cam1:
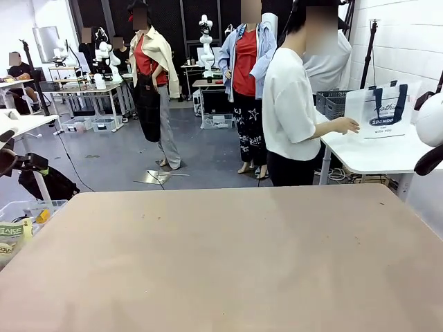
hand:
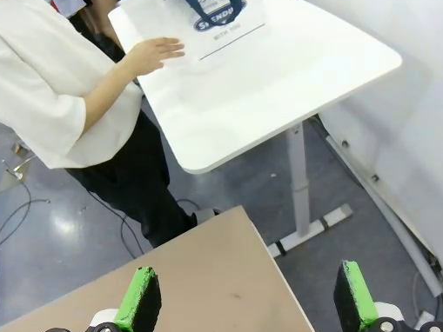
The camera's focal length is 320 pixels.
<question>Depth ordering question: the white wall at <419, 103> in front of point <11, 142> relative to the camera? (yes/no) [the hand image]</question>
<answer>yes</answer>
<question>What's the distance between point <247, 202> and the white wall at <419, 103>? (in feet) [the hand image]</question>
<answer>2.9</answer>
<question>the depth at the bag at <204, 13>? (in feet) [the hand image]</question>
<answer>2.1</answer>
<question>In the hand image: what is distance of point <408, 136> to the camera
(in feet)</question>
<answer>3.0</answer>
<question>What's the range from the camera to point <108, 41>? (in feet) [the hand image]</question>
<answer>6.2</answer>
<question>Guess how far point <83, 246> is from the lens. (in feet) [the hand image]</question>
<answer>5.1</answer>
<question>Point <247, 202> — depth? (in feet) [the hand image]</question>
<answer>4.8</answer>
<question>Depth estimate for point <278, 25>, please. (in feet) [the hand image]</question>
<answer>2.5</answer>
